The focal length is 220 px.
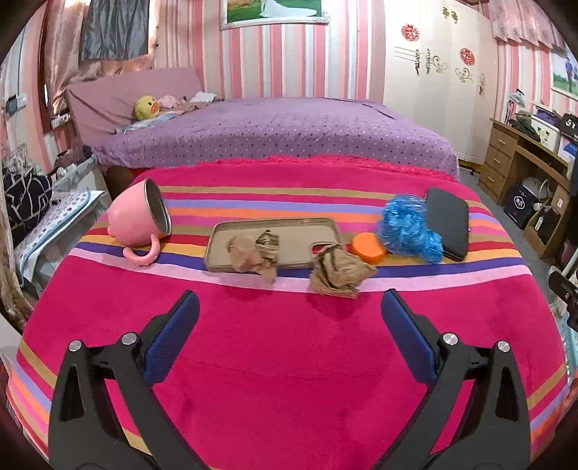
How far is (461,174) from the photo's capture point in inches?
71.75

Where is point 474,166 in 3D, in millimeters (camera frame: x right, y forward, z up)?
(2293, 1961, 790)

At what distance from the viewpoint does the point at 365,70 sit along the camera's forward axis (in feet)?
6.872

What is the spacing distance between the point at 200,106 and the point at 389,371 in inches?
91.65

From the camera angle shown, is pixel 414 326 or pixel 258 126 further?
pixel 258 126

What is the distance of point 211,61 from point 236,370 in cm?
317.8

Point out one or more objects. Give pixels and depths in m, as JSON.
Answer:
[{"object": "orange lid", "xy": [369, 248], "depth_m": 0.226}, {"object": "black pouch", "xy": [448, 222], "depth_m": 0.250}, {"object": "crumpled blue plastic bag", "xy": [408, 228], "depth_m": 0.208}, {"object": "pink mug", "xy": [139, 221], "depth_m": 0.209}, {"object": "tan phone case", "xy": [289, 235], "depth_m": 0.255}, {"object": "purple bed", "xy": [275, 134], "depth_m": 0.877}]

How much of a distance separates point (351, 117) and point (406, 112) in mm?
1349

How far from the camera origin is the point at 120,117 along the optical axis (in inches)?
47.06

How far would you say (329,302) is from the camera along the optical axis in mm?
187

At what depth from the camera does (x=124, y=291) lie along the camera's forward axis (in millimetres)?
185

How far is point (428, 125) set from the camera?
186.8 cm

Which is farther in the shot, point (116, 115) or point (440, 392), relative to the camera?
point (116, 115)

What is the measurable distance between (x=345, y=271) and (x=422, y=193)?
0.807 feet

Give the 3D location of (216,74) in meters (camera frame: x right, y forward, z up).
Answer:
(-0.932, 2.261, 2.003)

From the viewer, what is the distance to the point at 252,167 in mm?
365

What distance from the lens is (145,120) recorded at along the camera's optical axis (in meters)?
1.281

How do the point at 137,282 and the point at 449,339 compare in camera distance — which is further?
the point at 137,282
